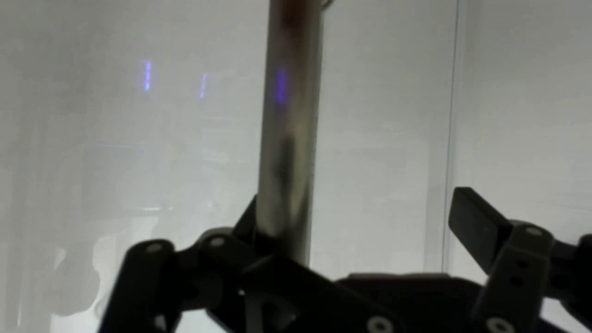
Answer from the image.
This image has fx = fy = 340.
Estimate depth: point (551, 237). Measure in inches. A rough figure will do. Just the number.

4

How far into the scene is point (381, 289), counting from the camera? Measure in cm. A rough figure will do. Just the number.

9

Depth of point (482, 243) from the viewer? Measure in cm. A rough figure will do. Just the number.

13

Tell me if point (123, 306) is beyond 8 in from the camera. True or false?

false

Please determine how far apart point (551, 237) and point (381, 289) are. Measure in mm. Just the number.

67

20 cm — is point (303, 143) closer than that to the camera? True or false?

true

